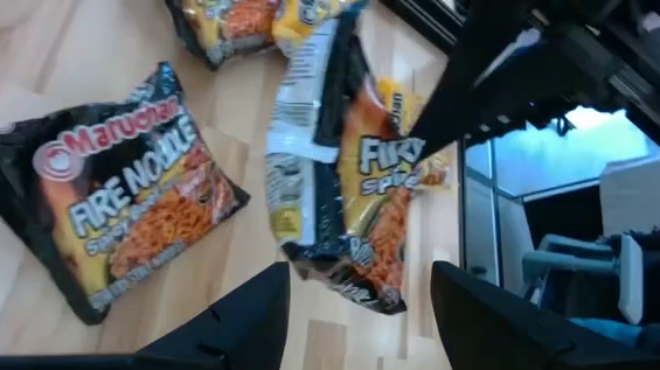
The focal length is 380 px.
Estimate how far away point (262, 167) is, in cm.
35.8
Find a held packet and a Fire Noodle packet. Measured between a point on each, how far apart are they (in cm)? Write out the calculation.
Held packet: at (353, 174), depth ~ 16.0 cm
Fire Noodle packet: at (111, 187), depth ~ 22.8 cm
Gap across the image ~ 14.2 cm
Depth gap = 22.8 - 16.0 = 6.8 cm
Straight-line distance = sqrt(gap across the image**2 + depth gap**2) = sqrt(14.2**2 + 6.8**2) = 15.7 cm
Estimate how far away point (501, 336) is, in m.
0.07
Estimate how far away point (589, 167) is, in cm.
252.5
